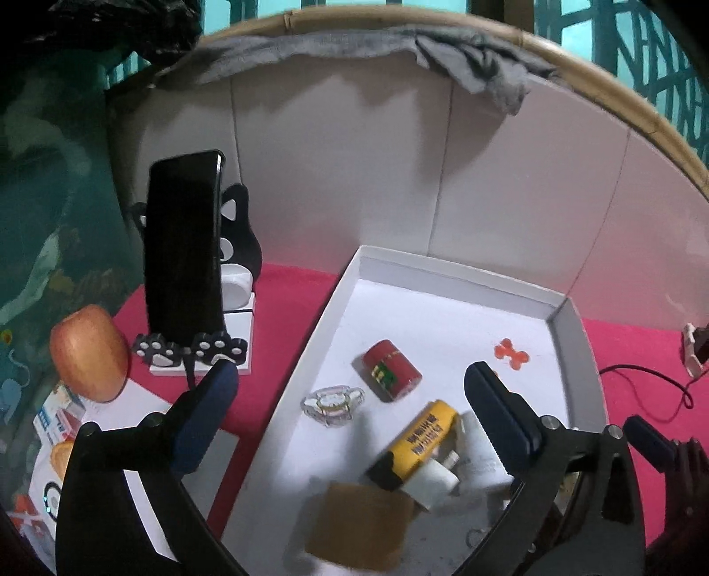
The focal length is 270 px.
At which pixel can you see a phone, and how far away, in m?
(184, 248), 0.187 m

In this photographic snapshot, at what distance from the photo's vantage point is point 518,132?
0.565 ft

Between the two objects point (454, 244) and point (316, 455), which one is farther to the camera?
point (454, 244)

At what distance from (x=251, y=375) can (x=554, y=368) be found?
0.29 metres

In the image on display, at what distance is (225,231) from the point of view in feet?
0.71

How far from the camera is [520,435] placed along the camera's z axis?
6.1 cm

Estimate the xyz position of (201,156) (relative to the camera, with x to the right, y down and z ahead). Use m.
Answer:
(-0.124, -0.111, 0.183)

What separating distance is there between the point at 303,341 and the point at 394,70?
0.811ft

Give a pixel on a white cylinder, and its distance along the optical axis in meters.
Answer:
(484, 459), 0.129 meters

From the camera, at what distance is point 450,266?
26.7 centimetres

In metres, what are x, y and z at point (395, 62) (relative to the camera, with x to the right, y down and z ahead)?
(0.036, -0.181, 0.159)

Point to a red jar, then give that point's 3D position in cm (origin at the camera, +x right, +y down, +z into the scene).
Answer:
(392, 370), at (3.0, 5.7, 18.8)

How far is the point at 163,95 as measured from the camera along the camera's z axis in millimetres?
187

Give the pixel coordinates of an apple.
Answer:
[89,352]

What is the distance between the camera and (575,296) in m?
0.26

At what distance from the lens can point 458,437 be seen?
0.16 meters

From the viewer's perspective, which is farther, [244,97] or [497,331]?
[497,331]

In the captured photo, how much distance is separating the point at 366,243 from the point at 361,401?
6.12 inches

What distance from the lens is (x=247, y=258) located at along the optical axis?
244 mm

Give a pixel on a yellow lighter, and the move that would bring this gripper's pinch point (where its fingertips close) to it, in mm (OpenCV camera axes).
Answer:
[421, 439], offset (49, 67, 32)

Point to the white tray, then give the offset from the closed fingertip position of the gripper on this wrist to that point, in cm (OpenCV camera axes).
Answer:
(448,266), offset (10.0, -5.9, 13.7)

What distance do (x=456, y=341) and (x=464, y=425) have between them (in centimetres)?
10.0

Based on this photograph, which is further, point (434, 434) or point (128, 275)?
point (128, 275)
